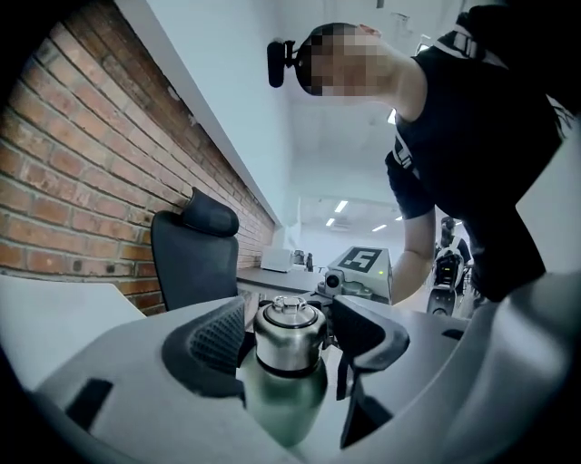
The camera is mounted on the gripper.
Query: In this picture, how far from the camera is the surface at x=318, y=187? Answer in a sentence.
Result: The distance from the camera to the surface at x=318, y=187 is 238 centimeters.
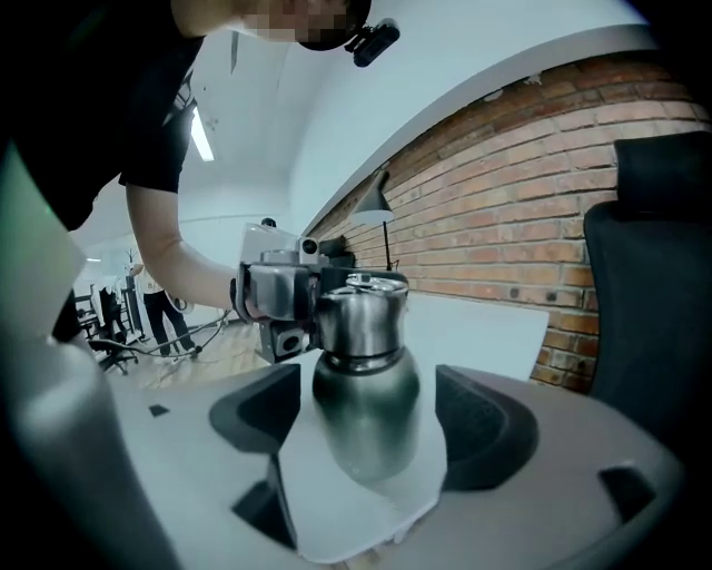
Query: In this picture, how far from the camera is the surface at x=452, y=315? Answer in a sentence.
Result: The distance from the camera to the surface at x=452, y=315 is 43 centimeters.
